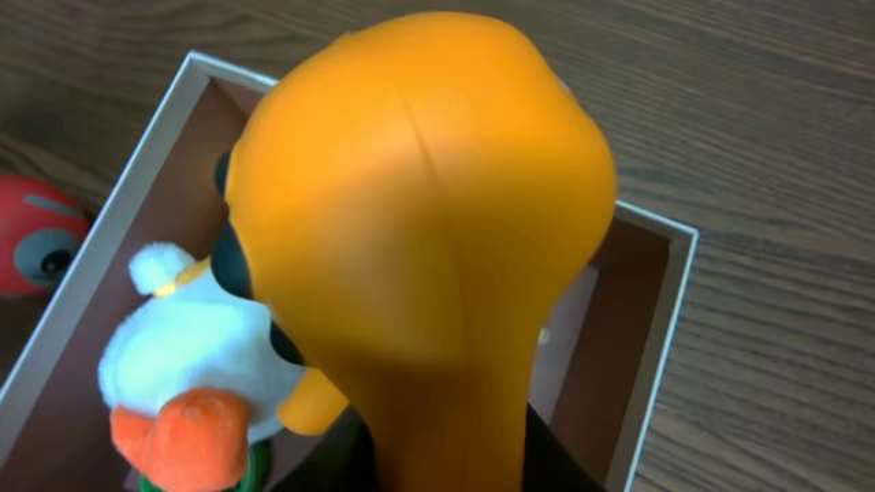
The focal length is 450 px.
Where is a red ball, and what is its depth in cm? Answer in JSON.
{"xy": [44, 223], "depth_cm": 20.8}
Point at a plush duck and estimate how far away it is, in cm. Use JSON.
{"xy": [196, 377], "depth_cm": 15.6}
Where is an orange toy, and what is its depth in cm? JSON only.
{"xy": [420, 189], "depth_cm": 5.9}
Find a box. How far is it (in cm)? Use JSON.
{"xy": [599, 360], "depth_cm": 18.7}
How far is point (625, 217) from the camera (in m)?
0.154
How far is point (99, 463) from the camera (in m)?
0.193
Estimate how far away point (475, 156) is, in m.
0.060
